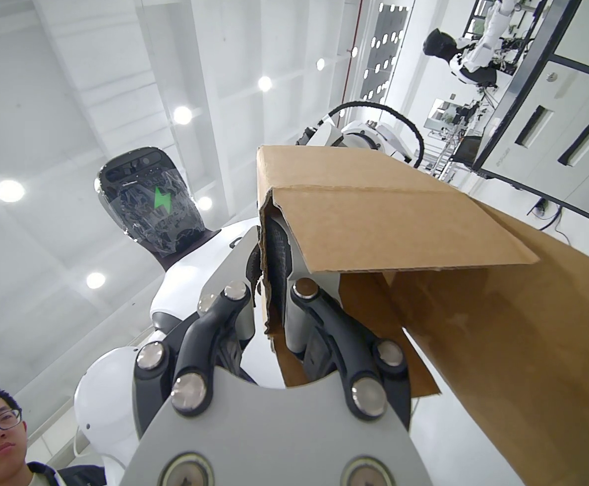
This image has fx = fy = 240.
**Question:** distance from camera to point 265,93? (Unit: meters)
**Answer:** around 4.518 m

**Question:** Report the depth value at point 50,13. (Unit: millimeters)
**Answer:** around 1773 mm

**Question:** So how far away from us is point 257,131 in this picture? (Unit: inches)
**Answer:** around 187.1 in

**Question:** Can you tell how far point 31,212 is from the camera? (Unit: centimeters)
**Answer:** around 241.5 cm

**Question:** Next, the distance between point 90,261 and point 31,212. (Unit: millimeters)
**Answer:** around 984 mm

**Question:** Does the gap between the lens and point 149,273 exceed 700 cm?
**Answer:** no

